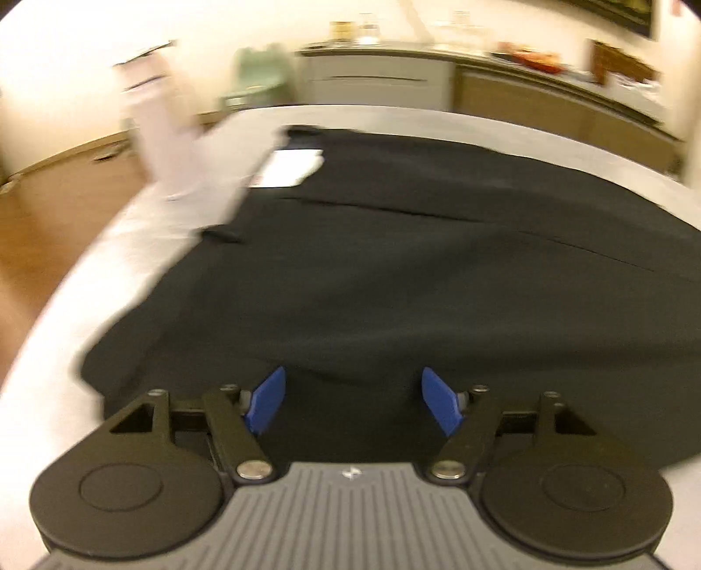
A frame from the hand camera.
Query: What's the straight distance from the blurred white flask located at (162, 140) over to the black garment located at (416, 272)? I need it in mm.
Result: Around 268 millimeters, point to point.
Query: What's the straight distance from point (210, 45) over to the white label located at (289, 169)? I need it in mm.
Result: Around 1762 millimeters, point to point.
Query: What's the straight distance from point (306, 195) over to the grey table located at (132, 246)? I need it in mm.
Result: Around 173 millimeters, point to point.
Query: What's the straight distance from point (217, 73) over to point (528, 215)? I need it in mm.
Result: Around 1923 millimeters, point to point.
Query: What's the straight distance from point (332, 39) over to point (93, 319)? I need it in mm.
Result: Around 1577 millimeters, point to point.
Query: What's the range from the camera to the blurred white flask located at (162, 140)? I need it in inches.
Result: The camera is 9.9 inches from the blurred white flask located at (162, 140).
